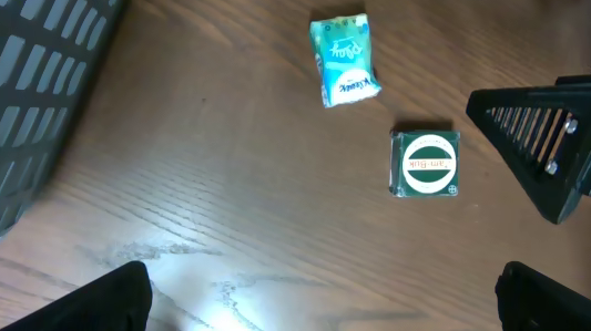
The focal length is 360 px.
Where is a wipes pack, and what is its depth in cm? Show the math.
Pixel: (338, 34)
Edges: (336, 18), (353, 102)
Size in pixels = √((353 − 336)² + (102 − 18)²) = 86 px
Physical size ≈ 7.5 cm
Depth = focal length × physical size ÷ size in pixels = 360 × 7.5 ÷ 86 = 31.4 cm
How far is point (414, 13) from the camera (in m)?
0.359
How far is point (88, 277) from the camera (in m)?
0.321
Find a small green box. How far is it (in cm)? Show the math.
Pixel: (425, 150)
Edges: (391, 163), (458, 164)
Size in pixels = √((458 − 391)² + (164 − 163)²) = 67 px
Physical size ≈ 6.7 cm
Depth = focal length × physical size ÷ size in pixels = 360 × 6.7 ÷ 67 = 36.0 cm
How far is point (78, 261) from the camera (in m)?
0.319
